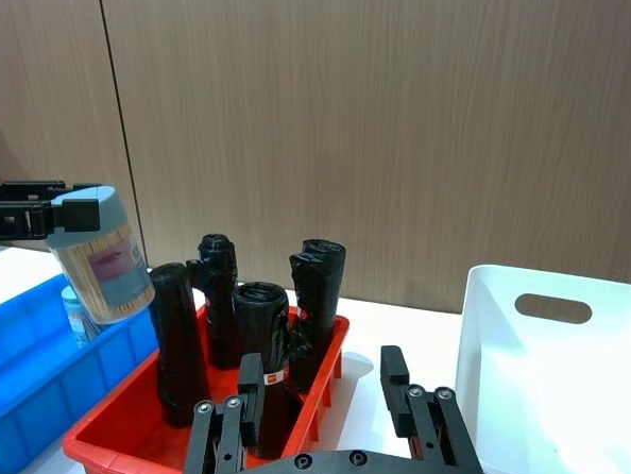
Query: please estimate depth for the white box
Don't guess: give "skip" if it isn't shown.
Result: Around 0.518 m
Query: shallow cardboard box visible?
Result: No
